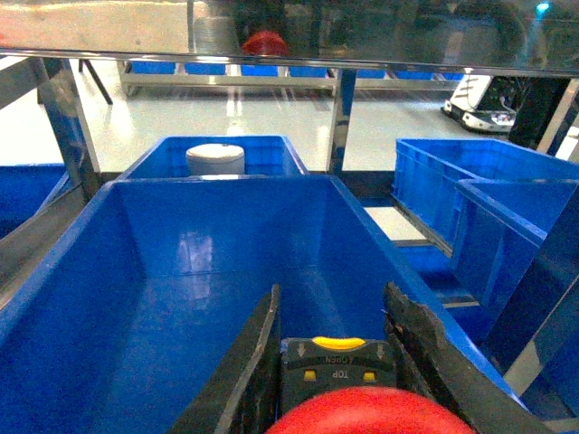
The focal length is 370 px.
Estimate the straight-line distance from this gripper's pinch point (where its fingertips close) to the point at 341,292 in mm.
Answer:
444

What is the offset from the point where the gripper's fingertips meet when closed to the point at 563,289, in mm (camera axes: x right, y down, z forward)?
(196, 28, 180)

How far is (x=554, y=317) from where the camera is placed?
0.962ft

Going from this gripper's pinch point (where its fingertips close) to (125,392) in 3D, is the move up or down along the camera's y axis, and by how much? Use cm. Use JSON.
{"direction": "down", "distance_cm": 17.4}

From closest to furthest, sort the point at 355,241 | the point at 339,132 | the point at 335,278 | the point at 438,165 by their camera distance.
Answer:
1. the point at 355,241
2. the point at 335,278
3. the point at 438,165
4. the point at 339,132

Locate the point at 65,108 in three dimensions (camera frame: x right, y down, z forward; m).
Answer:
(-0.537, -0.270, 0.840)

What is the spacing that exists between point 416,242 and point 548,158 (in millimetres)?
389

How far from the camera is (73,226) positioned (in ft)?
1.376

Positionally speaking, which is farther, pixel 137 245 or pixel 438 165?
pixel 438 165

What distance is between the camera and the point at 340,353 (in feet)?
0.285

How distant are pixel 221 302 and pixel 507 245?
429 mm

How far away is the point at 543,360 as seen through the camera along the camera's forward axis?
12.92 inches

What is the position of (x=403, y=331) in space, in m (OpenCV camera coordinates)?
(0.023, 0.024, 0.080)

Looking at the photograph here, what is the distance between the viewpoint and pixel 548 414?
16.64 inches

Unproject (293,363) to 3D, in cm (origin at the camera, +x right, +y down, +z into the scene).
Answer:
(-0.1, 3.2, 8.4)

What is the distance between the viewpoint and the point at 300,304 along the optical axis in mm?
571

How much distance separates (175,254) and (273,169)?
1.525 ft

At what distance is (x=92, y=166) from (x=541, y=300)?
0.990 m

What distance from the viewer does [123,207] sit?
56.1cm

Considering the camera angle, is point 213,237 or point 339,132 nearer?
point 213,237

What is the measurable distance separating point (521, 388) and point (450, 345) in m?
0.362

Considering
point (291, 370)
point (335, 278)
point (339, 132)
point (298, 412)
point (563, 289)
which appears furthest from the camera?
point (339, 132)

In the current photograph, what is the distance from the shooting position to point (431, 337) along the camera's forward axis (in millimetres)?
77

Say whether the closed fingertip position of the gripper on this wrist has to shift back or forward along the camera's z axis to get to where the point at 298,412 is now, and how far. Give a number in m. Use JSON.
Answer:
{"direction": "back", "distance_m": 0.040}

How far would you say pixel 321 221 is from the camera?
2.051 feet

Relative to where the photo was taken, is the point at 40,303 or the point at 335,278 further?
the point at 335,278

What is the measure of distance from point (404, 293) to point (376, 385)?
0.899ft
